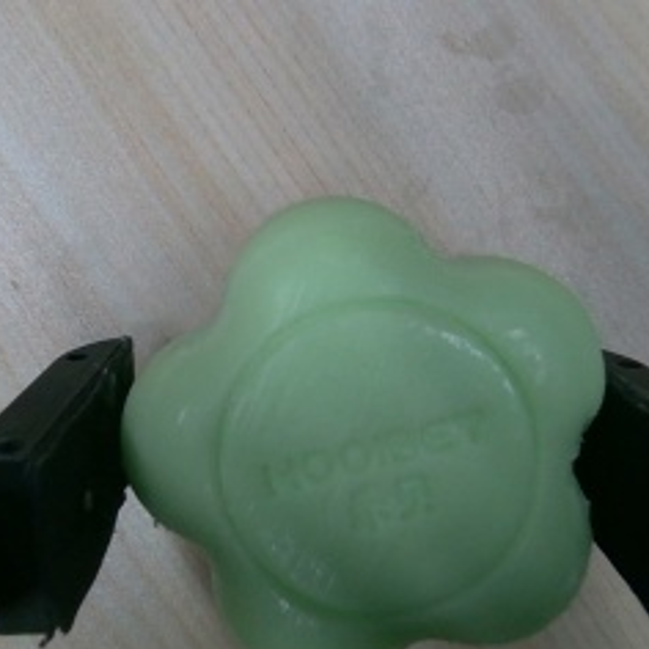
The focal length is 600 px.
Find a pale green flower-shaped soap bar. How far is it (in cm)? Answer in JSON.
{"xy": [353, 424], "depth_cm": 6.1}
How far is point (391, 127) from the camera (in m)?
0.104
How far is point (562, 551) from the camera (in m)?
0.065
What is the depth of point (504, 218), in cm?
10.5
